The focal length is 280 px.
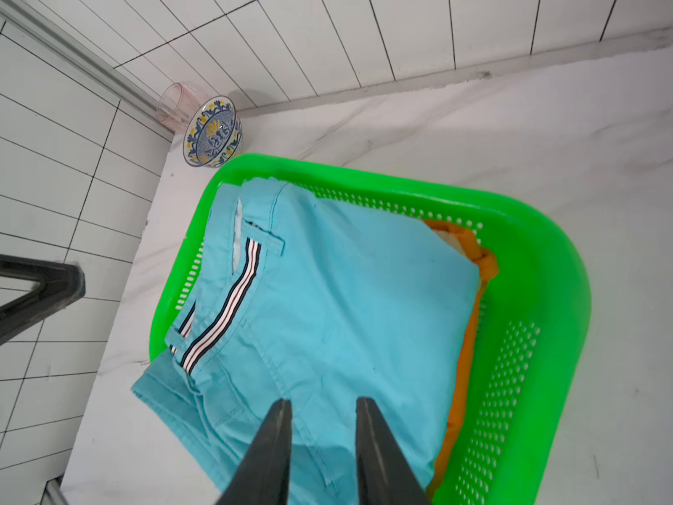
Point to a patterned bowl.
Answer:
(213, 131)

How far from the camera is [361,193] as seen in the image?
26.1cm

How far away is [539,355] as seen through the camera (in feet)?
0.56

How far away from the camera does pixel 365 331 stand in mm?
210

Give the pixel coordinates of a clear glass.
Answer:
(175,104)

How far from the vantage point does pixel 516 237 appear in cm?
19.1

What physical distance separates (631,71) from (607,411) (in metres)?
0.28

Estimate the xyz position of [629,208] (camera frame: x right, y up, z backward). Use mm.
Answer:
(239, 34, -240)

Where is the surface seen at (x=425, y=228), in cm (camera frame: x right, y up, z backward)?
(6.2, 1.6, -20.1)

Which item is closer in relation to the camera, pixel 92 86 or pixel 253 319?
pixel 253 319

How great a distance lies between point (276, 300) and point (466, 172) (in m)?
0.23

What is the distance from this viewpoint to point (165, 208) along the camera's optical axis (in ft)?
1.86

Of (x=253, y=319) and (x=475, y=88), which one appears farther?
(x=475, y=88)

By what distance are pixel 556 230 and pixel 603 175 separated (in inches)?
5.25

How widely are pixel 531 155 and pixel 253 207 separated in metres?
0.28

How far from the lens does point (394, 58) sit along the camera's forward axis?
1.178 ft

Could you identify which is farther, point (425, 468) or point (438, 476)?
point (438, 476)

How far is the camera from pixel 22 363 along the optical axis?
0.47 m

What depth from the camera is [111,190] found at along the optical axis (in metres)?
0.55
